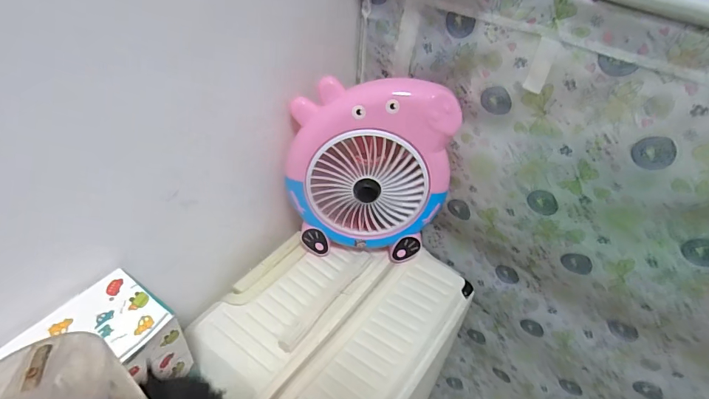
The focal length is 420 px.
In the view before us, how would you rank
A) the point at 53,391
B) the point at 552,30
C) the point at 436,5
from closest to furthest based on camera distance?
the point at 53,391
the point at 552,30
the point at 436,5

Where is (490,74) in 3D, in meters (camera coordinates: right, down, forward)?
(0.188, -0.172, 0.578)

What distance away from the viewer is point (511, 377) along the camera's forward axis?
941mm

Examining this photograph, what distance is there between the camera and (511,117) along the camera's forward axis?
0.596m

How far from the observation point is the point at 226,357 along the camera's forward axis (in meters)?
0.564

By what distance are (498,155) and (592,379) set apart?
501 millimetres

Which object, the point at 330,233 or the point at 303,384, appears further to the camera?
the point at 330,233

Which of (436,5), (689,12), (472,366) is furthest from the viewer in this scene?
(472,366)

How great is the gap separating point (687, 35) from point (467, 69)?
243 mm

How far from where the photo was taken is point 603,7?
0.476 metres

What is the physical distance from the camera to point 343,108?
1.917ft

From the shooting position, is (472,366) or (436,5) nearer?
(436,5)

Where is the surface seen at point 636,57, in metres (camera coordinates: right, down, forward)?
(0.319, -0.161, 0.474)

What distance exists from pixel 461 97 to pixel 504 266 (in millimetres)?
347

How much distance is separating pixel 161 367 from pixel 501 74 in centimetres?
56.3

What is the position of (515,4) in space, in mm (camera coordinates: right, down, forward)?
(198, -241, 518)

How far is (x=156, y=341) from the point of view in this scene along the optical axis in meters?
0.459

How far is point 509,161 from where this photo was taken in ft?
2.051

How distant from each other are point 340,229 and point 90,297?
35.2 cm

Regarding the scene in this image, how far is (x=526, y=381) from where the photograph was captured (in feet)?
2.996

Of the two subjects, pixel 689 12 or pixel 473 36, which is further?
pixel 473 36

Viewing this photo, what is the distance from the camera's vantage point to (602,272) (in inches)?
25.07

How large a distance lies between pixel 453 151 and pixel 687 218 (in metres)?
0.314
